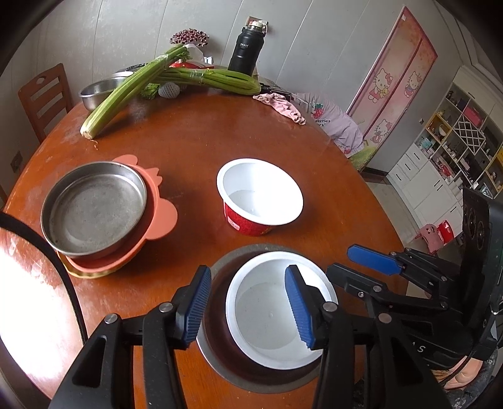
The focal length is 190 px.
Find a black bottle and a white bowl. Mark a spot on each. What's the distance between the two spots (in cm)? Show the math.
Black bottle: at (247, 60), depth ≈ 54.0 cm
White bowl: at (259, 191), depth ≈ 28.8 cm
Gap across the image ≈ 55.5 cm
Depth gap = 54.0 - 28.8 = 25.2 cm
Total distance = sqrt(gap across the image^2 + depth gap^2) = sqrt(55.5^2 + 25.2^2) = 61.0 cm
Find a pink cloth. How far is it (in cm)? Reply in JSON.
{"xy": [275, 100], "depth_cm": 54.8}
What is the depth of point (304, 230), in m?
0.284
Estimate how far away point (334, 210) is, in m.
0.337
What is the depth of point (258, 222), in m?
0.198
